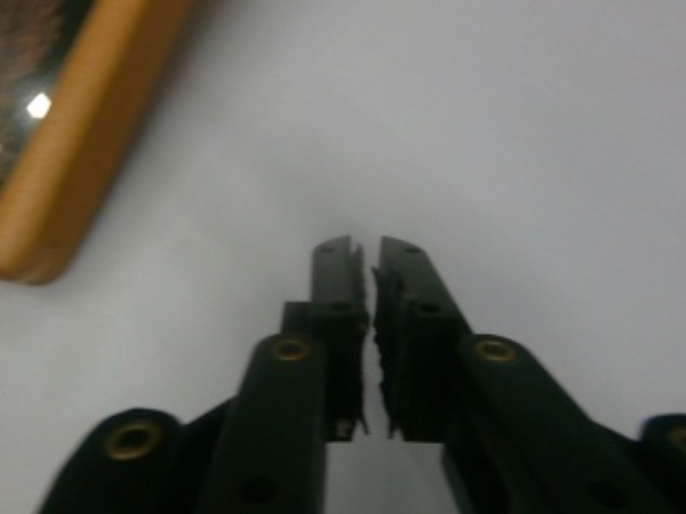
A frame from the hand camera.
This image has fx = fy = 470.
Does the surface at x=408, y=63 fall at a range of less than 7 centimetres from the camera? (yes/no) no
What's the additional depth of the surface at x=269, y=46 compared with the surface at x=73, y=277? Write numbers in words. five centimetres
How much extra depth does the surface at x=635, y=144 have over the surface at x=271, y=313? Write numbers in words. four centimetres
depth from camera for the surface at x=511, y=258
Write numbers in words. fifteen centimetres
